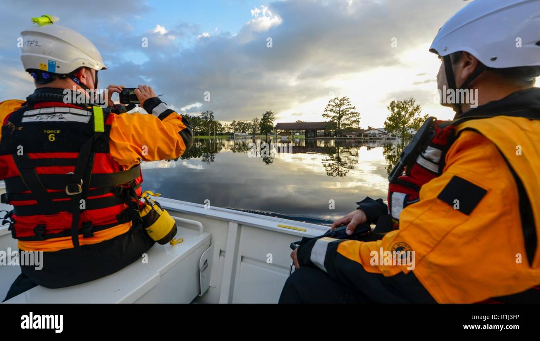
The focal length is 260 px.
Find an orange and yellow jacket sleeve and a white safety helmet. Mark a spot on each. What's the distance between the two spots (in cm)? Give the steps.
Orange and yellow jacket sleeve: at (148, 136), depth ~ 81.7 cm
White safety helmet: at (57, 48), depth ~ 79.9 cm
Offset across the image ~ 38.0 cm
Depth offset = 81.7 - 79.9 = 1.8 cm
Total distance = sqrt(offset across the image**2 + depth offset**2) = sqrt(38.0**2 + 1.8**2) = 38.0 cm
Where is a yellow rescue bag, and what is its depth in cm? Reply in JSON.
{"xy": [157, 220], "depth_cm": 98.7}
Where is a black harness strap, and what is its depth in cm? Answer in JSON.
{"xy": [67, 178], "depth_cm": 75.0}
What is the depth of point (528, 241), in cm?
47.6
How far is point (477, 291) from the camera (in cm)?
50.1
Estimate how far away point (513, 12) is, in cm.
59.8
